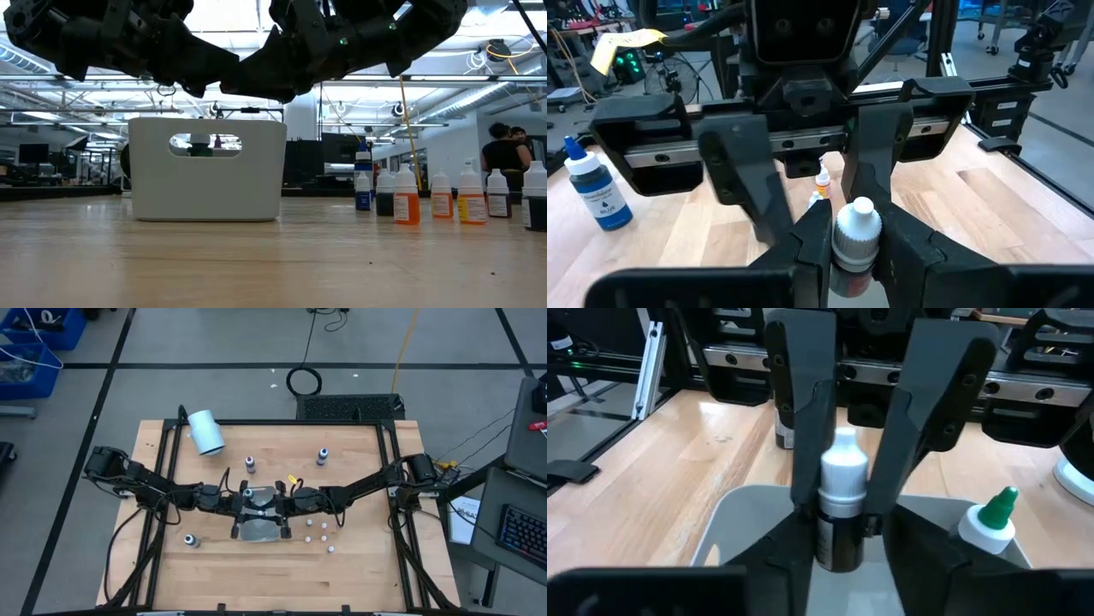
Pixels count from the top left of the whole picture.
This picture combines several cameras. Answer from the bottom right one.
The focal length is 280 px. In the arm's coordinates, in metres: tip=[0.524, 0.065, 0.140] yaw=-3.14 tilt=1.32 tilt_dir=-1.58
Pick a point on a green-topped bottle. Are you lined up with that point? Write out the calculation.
Green-topped bottle: at (991, 518)
Going straight down, the gripper lands at: (849, 510)
Error right in the picture: about 0.086 m
Error up in the picture: about 0.030 m (measured in the arm's xy plane; from this camera angle, the point appears below the landing spot)
Picture right, in the arm's axes = (cos(yaw), sin(yaw)) = (cos(-3.14), sin(-3.14)) = (-1.000, -0.002)
Picture up, in the arm's axes = (-sin(yaw), cos(yaw)) = (0.002, -1.000)
Move = error right * picture right + error up * picture up = 0.086 * (-1.000, -0.002) + 0.030 * (0.002, -1.000) = (-0.086, -0.030) m
Target = tip + move = (0.524, 0.065) + (-0.086, -0.030) = (0.438, 0.035) m
Distance to move = sqrt((-0.086)^2 + (-0.030)^2) = 0.091 m
Lined up (within 0.02 m)? 0.091 >= 0.02, so no
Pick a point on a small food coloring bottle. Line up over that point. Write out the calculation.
Small food coloring bottle: at (842, 509)
Going straight down, the gripper lands at: (849, 510)
Error right in the picture: about -0.005 m
Error up in the picture: about -0.017 m
Picture right, in the arm's axes = (cos(yaw), sin(yaw)) = (cos(-3.14), sin(-3.14)) = (-1.000, -0.002)
Picture up, in the arm's axes = (-sin(yaw), cos(yaw)) = (0.002, -1.000)
Move = error right * picture right + error up * picture up = -0.005 * (-1.000, -0.002) + (-0.017) * (0.002, -1.000) = (0.005, 0.017) m
Target = tip + move = (0.524, 0.065) + (0.005, 0.017) = (0.529, 0.082) m
Distance to move = sqrt(0.005^2 + 0.017^2) = 0.018 m
Lined up to begin with (within 0.02 m)? 0.018 < 0.02, so yes
